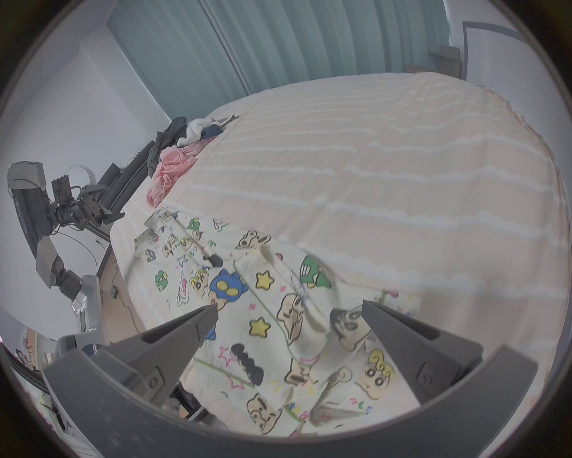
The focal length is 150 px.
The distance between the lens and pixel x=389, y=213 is 7.2 inches.
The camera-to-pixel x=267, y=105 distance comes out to 25.5 inches.
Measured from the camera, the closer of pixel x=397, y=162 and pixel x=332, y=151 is pixel x=397, y=162.
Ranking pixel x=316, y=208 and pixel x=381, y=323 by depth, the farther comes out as pixel x=316, y=208.
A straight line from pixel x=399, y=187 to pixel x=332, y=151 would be 6.1 inches long.
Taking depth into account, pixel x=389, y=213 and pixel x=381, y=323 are 6.4 inches apart.
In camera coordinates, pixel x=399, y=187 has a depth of 7.6 inches.
